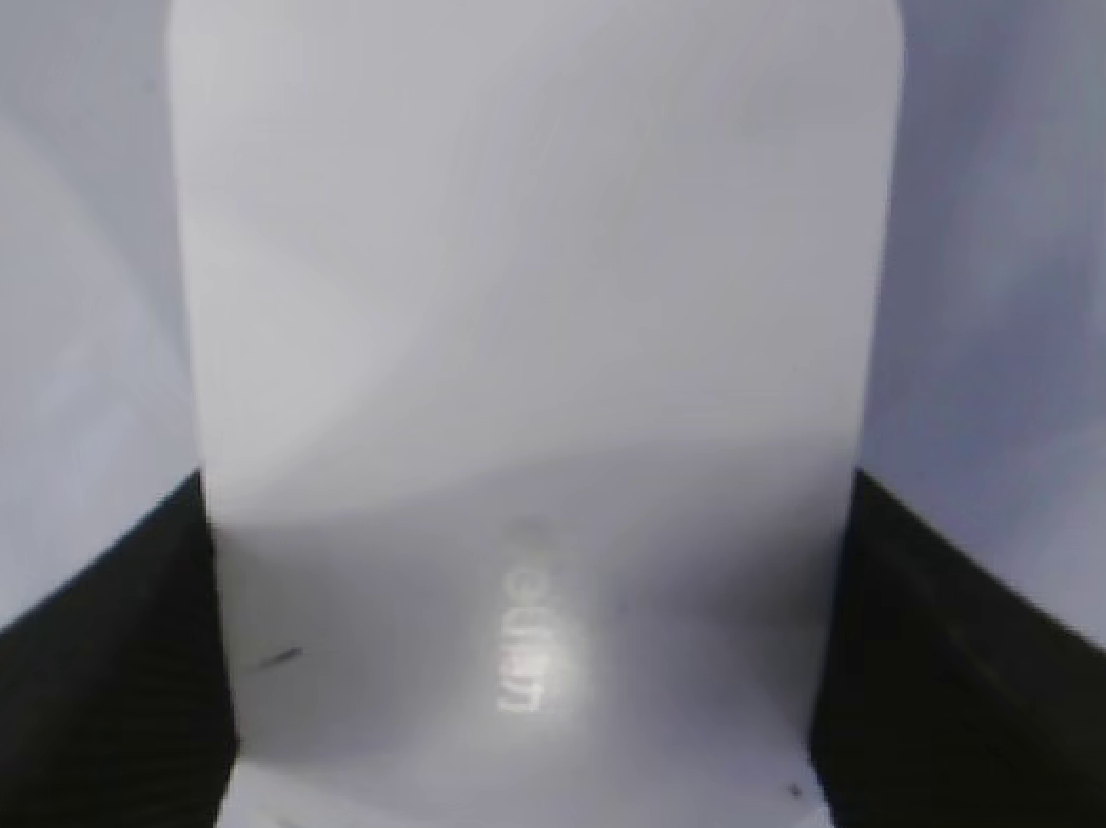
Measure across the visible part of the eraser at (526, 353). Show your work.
Actual size ≈ 6.0 cm
Edges: (192, 353), (869, 353)
Apparent size = 869 - 192 = 677 px
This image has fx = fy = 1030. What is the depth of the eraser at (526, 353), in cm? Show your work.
Depth = focal length × actual size / apparent size = 1030 × 6.0 / 677 = 9.1 cm
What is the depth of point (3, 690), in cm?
7.2
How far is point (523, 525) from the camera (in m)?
0.097
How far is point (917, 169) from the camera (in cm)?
12.0
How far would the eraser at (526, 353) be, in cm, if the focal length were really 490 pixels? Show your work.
Depth = focal length × actual size / apparent size = 490 × 6.0 / 677 = 4.3 cm
